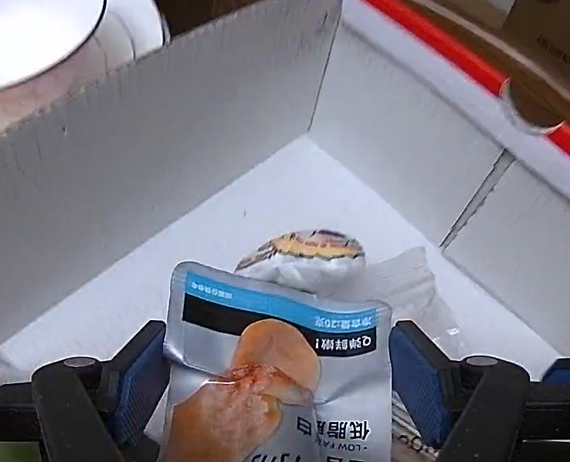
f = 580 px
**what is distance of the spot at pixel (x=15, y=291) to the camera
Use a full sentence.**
From where the picture was taken, the spot at pixel (x=15, y=291) is about 21.4 centimeters away.

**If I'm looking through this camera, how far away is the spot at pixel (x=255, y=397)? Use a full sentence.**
The depth at the spot at pixel (x=255, y=397) is 13.4 centimeters.

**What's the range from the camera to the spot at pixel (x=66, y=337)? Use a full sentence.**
From the lens, the spot at pixel (x=66, y=337) is about 23.8 centimeters away.

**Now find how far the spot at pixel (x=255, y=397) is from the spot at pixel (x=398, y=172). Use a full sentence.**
A straight line from the spot at pixel (x=398, y=172) to the spot at pixel (x=255, y=397) would be 18.2 centimeters long.

